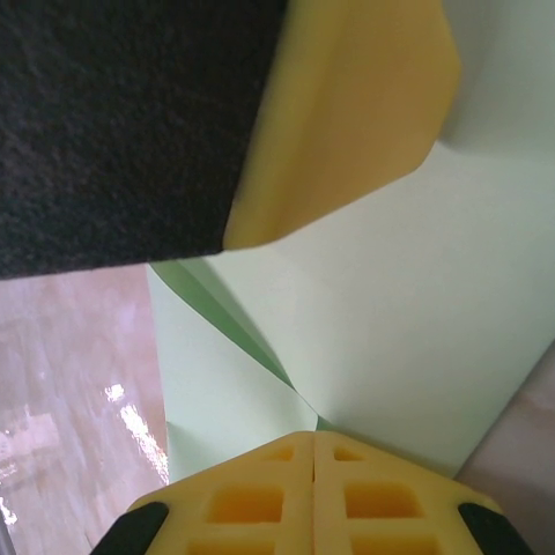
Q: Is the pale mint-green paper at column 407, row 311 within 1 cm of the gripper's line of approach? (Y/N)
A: N
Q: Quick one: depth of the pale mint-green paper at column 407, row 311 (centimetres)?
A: 8.4 cm
